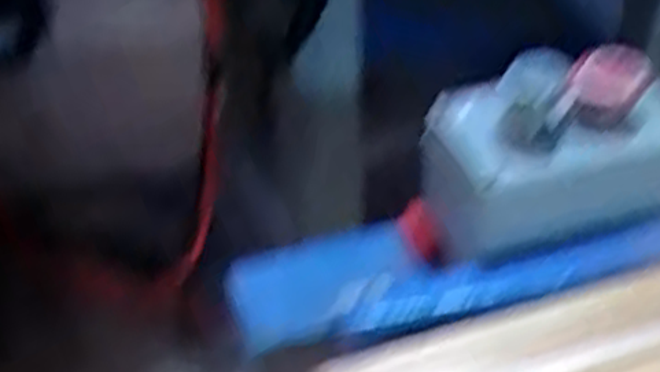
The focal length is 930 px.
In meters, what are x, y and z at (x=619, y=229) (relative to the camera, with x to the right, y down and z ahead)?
(0.158, 0.024, 0.512)

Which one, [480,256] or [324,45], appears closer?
[480,256]

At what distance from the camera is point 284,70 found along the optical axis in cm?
140.3

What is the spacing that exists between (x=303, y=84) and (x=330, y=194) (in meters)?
0.263

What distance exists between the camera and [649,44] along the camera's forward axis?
1539 mm

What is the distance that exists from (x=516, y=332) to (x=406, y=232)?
11.4 cm

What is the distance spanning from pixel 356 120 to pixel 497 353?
1.065m

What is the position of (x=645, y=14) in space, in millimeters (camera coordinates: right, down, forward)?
(541, -294, 1607)

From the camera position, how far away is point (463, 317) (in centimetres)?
47.0

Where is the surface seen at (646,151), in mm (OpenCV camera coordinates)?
(172, -19, 509)

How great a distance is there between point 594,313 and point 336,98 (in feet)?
3.286

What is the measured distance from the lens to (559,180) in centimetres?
49.7

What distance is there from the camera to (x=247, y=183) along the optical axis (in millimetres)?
1452

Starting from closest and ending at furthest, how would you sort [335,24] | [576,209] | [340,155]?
[576,209] → [335,24] → [340,155]

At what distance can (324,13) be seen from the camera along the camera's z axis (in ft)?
4.243

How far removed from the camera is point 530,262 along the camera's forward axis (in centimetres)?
49.6

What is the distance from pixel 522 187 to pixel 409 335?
9.8 centimetres

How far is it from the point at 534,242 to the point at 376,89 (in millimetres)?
1011

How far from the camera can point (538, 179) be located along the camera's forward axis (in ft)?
1.612

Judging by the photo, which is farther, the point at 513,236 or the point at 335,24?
the point at 335,24

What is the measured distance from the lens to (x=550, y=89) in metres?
0.493

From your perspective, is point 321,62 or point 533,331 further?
point 321,62

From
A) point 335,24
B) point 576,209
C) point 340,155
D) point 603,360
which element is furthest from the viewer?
point 340,155
